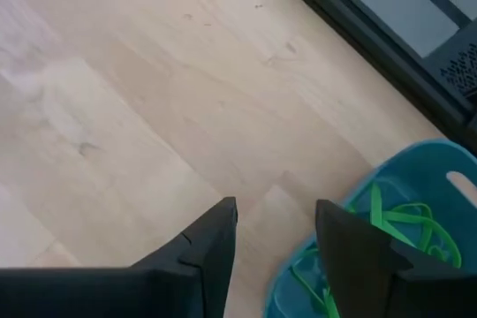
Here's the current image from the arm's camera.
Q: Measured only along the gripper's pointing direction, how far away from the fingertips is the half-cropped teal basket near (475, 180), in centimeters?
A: 5.7 centimeters.
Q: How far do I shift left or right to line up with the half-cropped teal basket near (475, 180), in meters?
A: 0.120 meters to the right.
